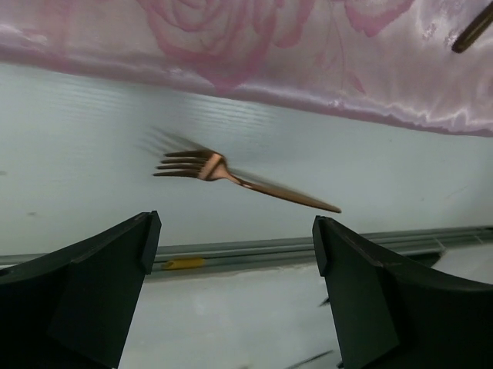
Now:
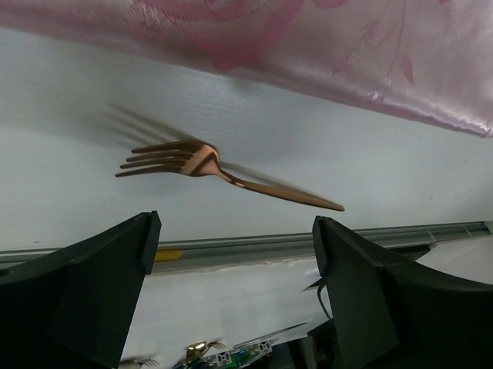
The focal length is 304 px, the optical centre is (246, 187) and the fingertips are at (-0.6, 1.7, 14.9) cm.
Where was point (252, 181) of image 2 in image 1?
[257, 184]
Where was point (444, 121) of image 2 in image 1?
[404, 120]
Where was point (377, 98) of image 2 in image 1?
[338, 105]
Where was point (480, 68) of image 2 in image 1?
[421, 77]
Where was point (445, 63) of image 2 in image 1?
[389, 77]
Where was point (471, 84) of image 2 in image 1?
[420, 90]
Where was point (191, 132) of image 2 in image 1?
[206, 144]
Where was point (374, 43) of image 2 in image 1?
[324, 67]
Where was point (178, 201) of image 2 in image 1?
[197, 204]
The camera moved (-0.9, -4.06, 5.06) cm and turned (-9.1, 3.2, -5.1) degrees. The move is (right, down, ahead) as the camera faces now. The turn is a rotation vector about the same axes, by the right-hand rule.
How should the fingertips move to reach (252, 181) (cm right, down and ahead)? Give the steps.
In image 1: (257, 184)
Lens distortion: small
With the camera's turn undone = (257, 184) rotated by (9.1, -3.2, 5.1) degrees = (242, 136)
Parallax in y = 136 - 181 = -45 px
Pixels from centre = 136 - 187 = -51 px
Depth = (focal length * move down - pixels from centre * move ahead) / parallax = (304 * (-4.06) - (-51) * 5.06) / (-45) = (-1234.24 - (-258.06)) / (-45) = -976.18 / (-45) = 21.7 cm
Right of the camera = (x - centre x) * depth / focal length = (252 - 246) * 21.7 / 304 = 0.4 cm
Down from the camera = (y - centre y) * depth / focal length = (181 - 187) * 21.7 / 304 = -0.4 cm
Offset = (right, down, depth) - fingertips = (0.4, -0.4, 21.7) - (-0.6, 1.7, 14.9) = (1.0, -2.1, 6.8) cm
If I closed now, would that point be between the fingertips? no
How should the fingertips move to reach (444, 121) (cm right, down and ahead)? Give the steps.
In image 1: (404, 120)
Lens distortion: small
With the camera's turn undone = (404, 120) rotated by (9.1, -3.2, 5.1) degrees = (397, 84)
Parallax in x = 397 - 444 = -47 px
Pixels from centre = 397 - 246 = 151 px
Depth = (focal length * move right - pixels from centre * move ahead) / parallax = (304 * (-0.9) - 151 * 5.06) / (-47) = (-273.6 - 764.06) / (-47) = -1037.66 / (-47) = 22.1 cm
Right of the camera ~ 14.6 cm
Down from the camera ~ -4.9 cm
Offset = (right, down, depth) - fingertips = (14.6, -4.9, 22.1) - (-0.6, 1.7, 14.9) = (15.2, -6.6, 7.2) cm
If I closed now, would that point be between the fingertips? no
